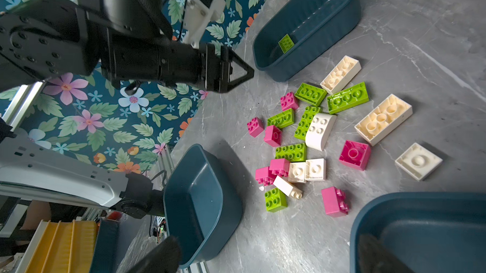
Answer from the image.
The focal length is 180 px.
If pixel rows were numbered from the bottom of the photo upward, which of the lime brick seen at (x=350, y=97) or the pink lego seen at (x=355, y=153) would sit on a lower-numbered row? The pink lego.
After a vertical cut through the gripper's center, which piece, left or right, should I keep to get rid of the lime brick seen at (x=350, y=97)? Left.
Compared with panning right, does panning the camera left carry less or more chance of the lime brick seen at (x=350, y=97) blocking the middle of the view? Less.
